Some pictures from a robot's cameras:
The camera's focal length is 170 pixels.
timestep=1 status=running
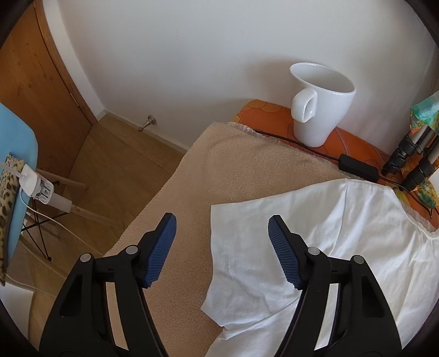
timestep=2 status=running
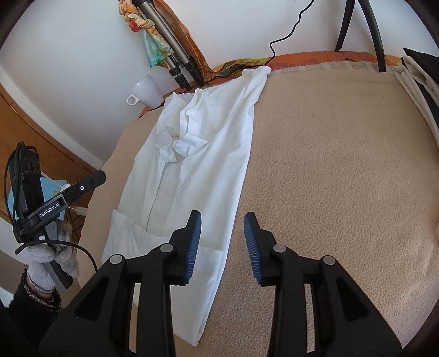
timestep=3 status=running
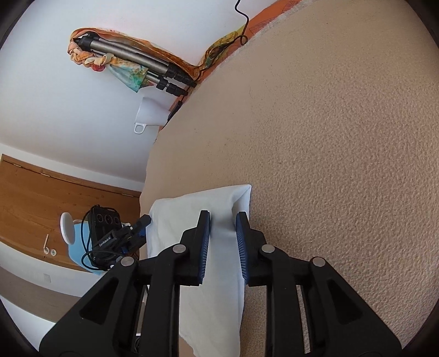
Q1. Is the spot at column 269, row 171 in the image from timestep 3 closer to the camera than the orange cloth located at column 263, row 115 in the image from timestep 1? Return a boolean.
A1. true

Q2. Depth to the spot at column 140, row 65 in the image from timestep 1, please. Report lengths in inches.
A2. 15.8 in

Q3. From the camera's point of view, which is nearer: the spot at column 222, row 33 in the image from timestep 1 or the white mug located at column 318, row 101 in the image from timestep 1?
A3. the white mug located at column 318, row 101 in the image from timestep 1

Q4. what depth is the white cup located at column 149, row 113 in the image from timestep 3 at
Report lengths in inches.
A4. 16.8 in

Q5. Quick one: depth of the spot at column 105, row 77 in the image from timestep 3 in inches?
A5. 13.4 in

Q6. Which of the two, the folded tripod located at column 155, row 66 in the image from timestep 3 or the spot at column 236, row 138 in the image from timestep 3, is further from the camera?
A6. the folded tripod located at column 155, row 66 in the image from timestep 3

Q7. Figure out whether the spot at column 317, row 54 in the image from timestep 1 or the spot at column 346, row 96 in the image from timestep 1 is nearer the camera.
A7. the spot at column 346, row 96 in the image from timestep 1

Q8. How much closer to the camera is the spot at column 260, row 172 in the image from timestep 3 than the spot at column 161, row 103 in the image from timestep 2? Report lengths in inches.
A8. 11.9 in

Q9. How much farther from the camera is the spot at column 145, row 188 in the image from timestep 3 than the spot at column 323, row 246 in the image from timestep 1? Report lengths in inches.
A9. 13.8 in

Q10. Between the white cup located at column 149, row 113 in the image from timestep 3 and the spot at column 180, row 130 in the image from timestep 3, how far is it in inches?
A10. 7.6 in

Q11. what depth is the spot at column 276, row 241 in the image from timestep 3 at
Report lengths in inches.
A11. 4.1 in

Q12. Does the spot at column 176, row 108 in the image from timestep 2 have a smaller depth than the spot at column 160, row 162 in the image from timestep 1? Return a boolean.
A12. true

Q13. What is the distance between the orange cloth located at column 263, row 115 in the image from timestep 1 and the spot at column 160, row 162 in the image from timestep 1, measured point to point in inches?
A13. 21.8 in

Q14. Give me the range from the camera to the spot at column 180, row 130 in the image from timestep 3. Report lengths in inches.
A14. 12.1 in

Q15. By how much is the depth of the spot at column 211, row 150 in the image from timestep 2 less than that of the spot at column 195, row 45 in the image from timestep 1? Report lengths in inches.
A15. 1.5 in

